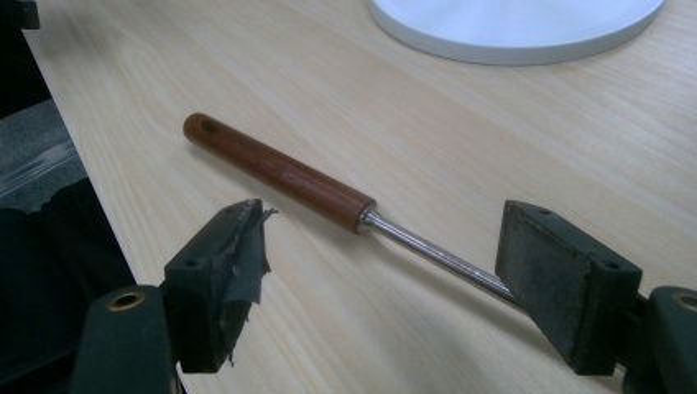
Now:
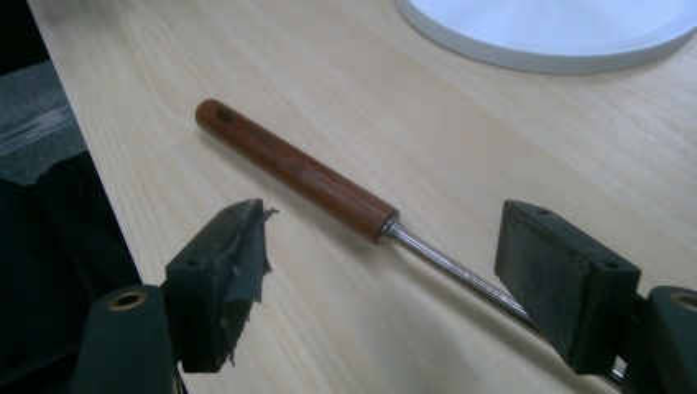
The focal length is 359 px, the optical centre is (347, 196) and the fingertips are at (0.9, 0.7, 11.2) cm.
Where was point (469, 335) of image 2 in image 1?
[457, 318]
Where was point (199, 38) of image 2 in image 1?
[187, 60]
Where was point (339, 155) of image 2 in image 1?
[320, 155]
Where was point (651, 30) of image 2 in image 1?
[610, 18]
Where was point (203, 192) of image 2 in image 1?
[193, 200]
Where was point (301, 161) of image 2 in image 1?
[282, 162]
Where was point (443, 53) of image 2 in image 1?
[415, 54]
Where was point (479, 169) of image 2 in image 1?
[454, 159]
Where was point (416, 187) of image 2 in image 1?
[394, 179]
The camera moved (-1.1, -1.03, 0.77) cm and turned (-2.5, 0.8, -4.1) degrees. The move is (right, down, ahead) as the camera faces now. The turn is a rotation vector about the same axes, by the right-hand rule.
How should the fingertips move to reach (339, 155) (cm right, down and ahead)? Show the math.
In image 1: (320, 155)
Lens distortion: small
Without the rotation = (320, 155) rotated by (2.5, -0.8, 4.1) degrees = (318, 137)
Parallax in x = 318 − 339 = -21 px
Pixels from centre = 318 − 347 = -29 px
Depth = (focal length × move right − pixels from centre × move ahead) ÷ parallax = (359 × (-1.1) − (-29) × 0.77) ÷ (-21) = (-394.9 − (-22.33)) ÷ (-21) = -372.57 ÷ (-21) = 17.7 cm
Right of the camera = (x − centre x) × depth ÷ focal length = (339 − 347) × 17.7 ÷ 359 = -0.4 cm
Down from the camera = (y − centre y) × depth ÷ focal length = (155 − 196) × 17.7 ÷ 359 = -2.0 cm
From the fingertips = (right, down, depth) − fingertips = (-0.4, -2.0, 17.7) − (0.9, 0.7, 11.2) = (-1.3, -2.7, 6.5) cm
Would the fingertips close on that exact spot? no
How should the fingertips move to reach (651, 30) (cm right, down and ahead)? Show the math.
In image 1: (610, 18)
Lens distortion: small
Without the rotation = (610, 18) rotated by (2.5, -0.8, 4.1) degrees = (621, 20)
Parallax in x = 621 − 651 = -30 px
Pixels from centre = 621 − 347 = 274 px
Depth = (focal length × move right − pixels from centre × move ahead) ÷ parallax = (359 × (-1.1) − 274 × 0.77) ÷ (-30) = (-394.9 − 210.98) ÷ (-30) = -605.88 ÷ (-30) = 20.2 cm
Right of the camera ≈ 17.3 cm
Down from the camera ≈ -9.5 cm
From the fingertips = (right, down, depth) − fingertips = (17.3, -9.5, 20.2) − (0.9, 0.7, 11.2) = (16.4, -10.2, 9.0) cm
Would the fingertips close on that exact spot? no
